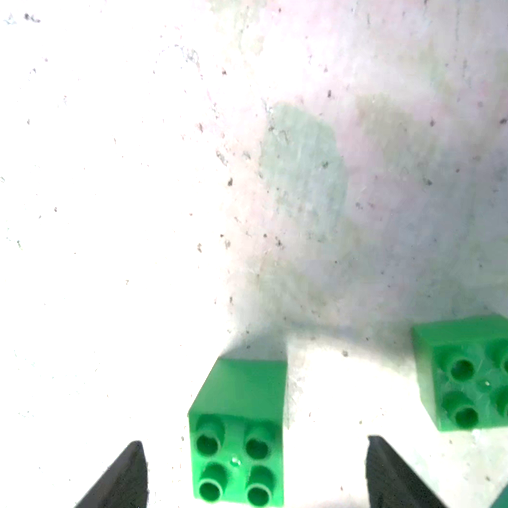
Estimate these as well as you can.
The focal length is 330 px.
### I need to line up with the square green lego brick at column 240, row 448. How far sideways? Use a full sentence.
The TCP must translate sideways to align with the square green lego brick at column 240, row 448, by 3 mm left.

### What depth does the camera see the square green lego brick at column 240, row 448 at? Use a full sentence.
The z-distance from the camera to the square green lego brick at column 240, row 448 is 108 mm.

